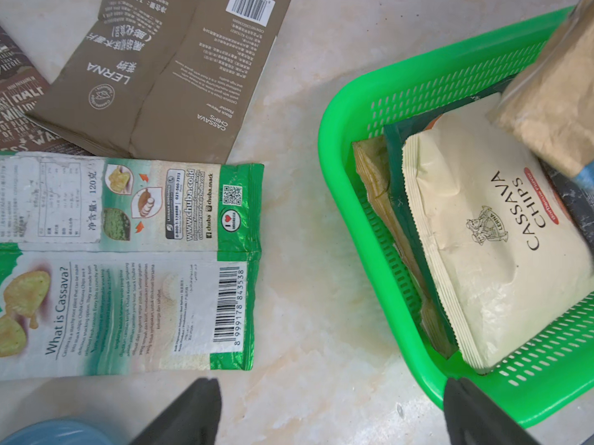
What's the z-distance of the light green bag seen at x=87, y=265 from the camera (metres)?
It's about 0.267 metres away.
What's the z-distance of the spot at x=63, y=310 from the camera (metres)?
It's about 0.263 metres away.
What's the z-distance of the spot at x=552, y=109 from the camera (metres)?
It's about 0.135 metres away.
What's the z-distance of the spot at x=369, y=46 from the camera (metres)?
It's about 0.341 metres away.
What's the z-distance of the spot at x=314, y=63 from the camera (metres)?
It's about 0.334 metres away.
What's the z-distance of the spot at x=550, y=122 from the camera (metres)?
It's about 0.137 metres away.
